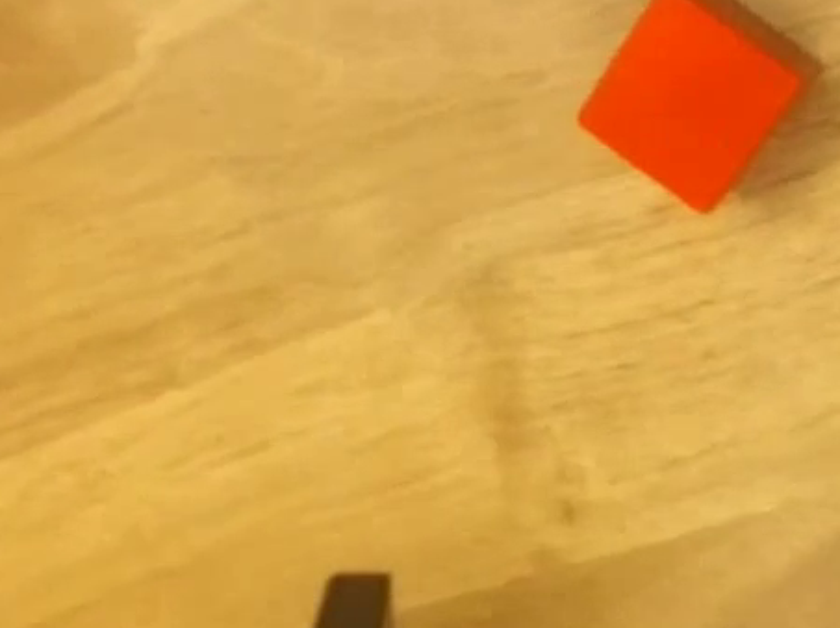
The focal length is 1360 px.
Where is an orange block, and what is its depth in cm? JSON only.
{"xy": [701, 82], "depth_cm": 26.2}
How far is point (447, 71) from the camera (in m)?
0.307
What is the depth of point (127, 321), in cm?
36.1
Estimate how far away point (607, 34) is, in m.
0.292
